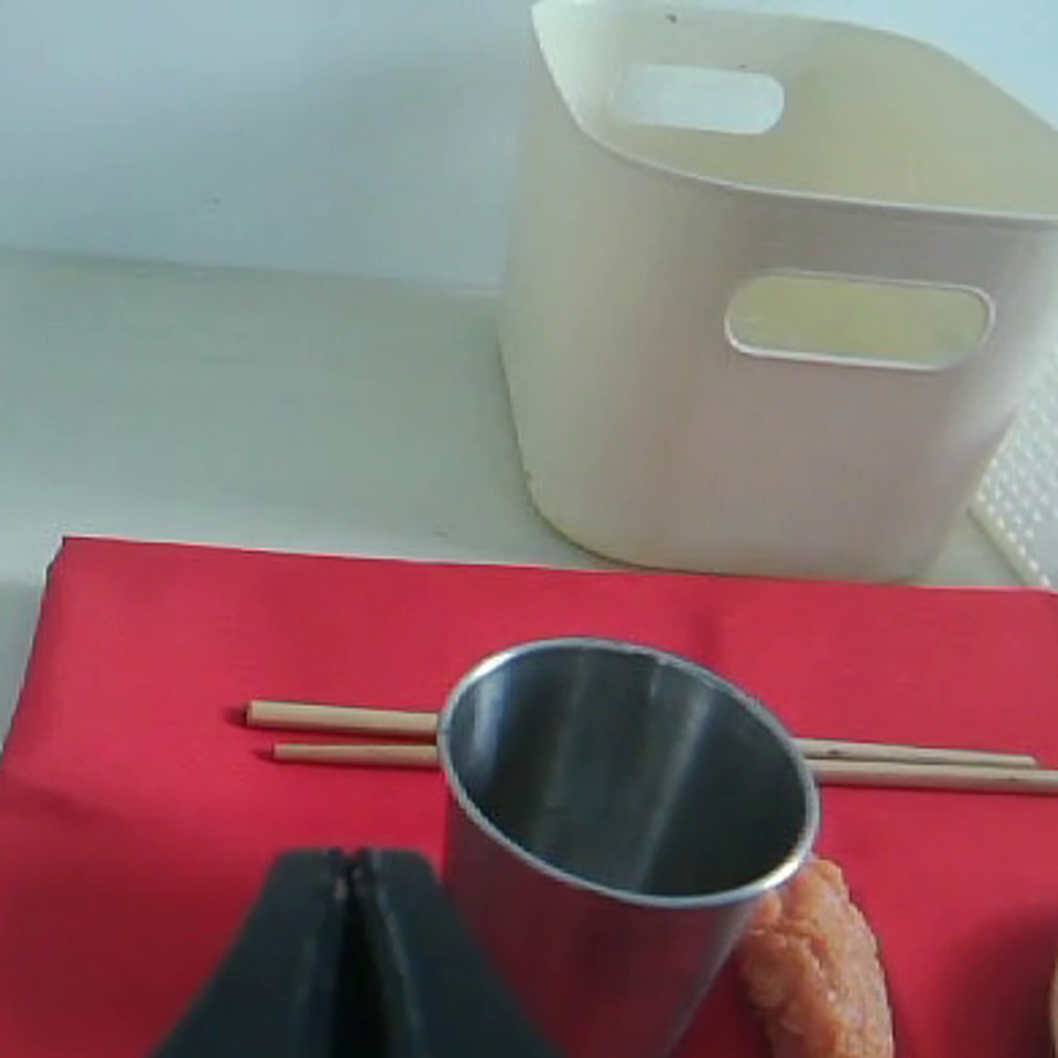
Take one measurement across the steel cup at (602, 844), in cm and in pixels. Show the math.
Real size ~ 7.1 cm
Opposite edges: (438, 729), (738, 939)
Apparent size = sqrt((738 - 438)**2 + (939 - 729)**2) = 366 px
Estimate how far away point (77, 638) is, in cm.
39.1
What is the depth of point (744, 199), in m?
0.385
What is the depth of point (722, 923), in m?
0.254
